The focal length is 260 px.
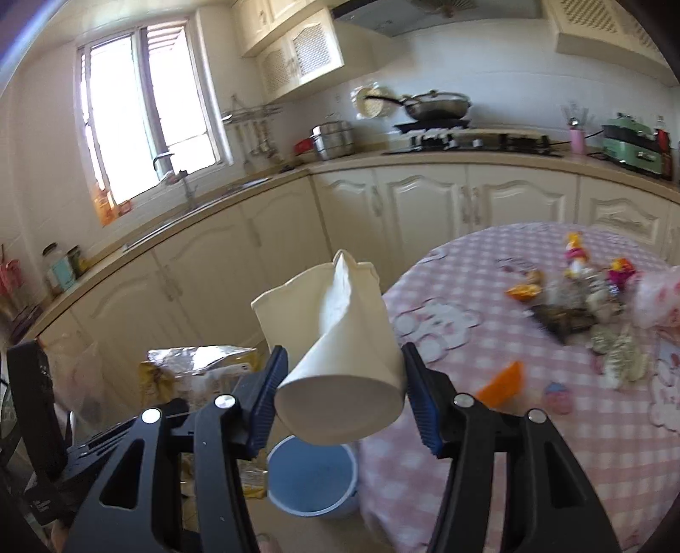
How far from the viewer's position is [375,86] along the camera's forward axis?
1.254 meters

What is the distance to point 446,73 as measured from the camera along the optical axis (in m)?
0.968

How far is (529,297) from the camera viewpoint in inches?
8.53

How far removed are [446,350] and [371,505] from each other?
0.453 feet

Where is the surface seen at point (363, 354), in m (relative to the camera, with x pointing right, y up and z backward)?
(0.007, -0.025, -0.090)

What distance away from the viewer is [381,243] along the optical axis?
1.222m

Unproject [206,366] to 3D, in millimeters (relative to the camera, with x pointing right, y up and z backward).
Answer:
(-108, -65, -180)

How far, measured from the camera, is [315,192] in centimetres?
131.9

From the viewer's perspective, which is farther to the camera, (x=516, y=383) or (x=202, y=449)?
(x=516, y=383)

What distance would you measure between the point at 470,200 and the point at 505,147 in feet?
1.006

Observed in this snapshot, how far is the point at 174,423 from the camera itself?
0.217ft

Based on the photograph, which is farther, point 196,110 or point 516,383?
point 196,110

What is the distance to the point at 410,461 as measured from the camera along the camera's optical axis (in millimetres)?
133

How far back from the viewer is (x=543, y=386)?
0.469 feet

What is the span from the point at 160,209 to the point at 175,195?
0.124m

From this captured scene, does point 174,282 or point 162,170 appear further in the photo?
point 162,170

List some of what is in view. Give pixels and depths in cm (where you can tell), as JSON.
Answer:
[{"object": "wrapper", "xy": [200, 370], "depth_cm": 17.8}, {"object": "white paper cup", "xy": [336, 340], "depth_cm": 9.5}, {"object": "pink checked cloth", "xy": [573, 441]}]

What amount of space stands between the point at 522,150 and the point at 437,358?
3.067 ft
